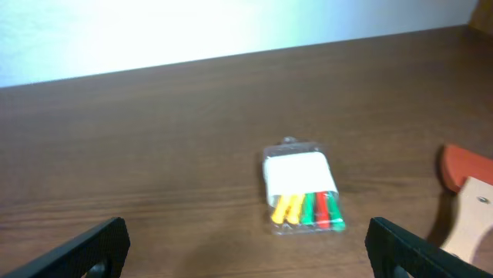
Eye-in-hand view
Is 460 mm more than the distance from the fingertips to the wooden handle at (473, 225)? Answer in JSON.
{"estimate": true}

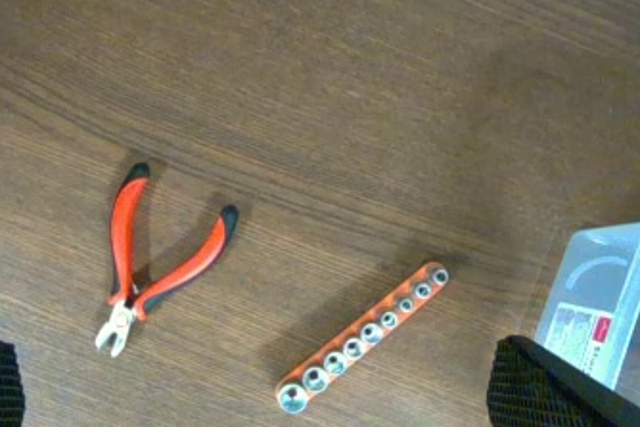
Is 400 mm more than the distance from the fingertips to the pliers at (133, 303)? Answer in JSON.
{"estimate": true}

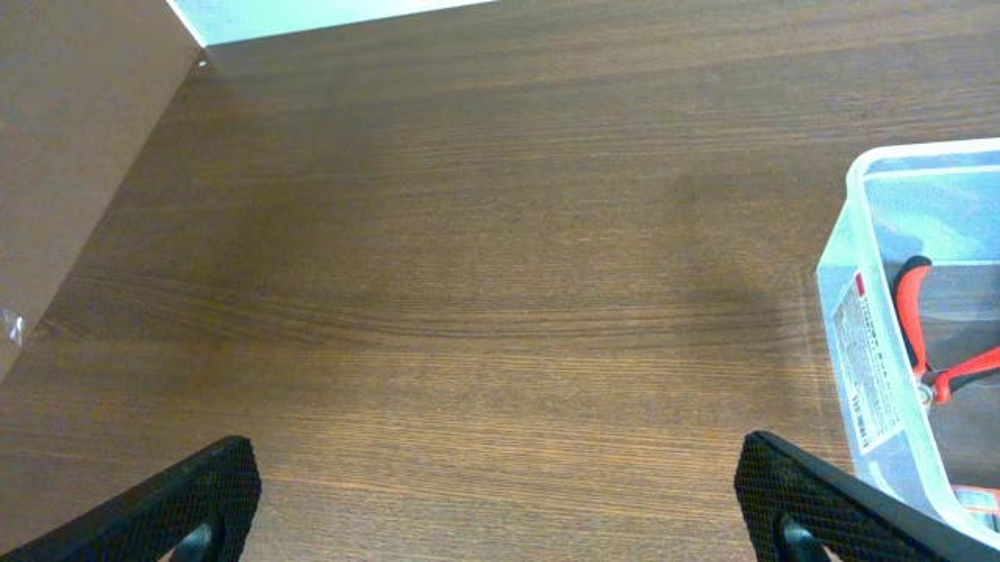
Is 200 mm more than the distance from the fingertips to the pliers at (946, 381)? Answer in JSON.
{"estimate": false}

